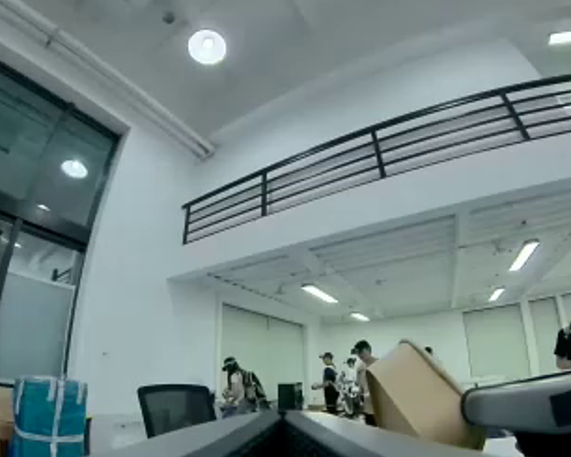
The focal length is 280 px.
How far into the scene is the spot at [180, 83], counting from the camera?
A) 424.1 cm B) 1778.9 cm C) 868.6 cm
A
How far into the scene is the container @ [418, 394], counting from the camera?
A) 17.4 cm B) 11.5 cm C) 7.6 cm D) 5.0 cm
A
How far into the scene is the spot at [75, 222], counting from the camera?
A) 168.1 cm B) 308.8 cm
B
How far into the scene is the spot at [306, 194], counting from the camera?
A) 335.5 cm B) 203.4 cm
A
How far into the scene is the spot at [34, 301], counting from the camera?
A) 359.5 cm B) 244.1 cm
B
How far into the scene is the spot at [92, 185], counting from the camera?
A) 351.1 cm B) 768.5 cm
A
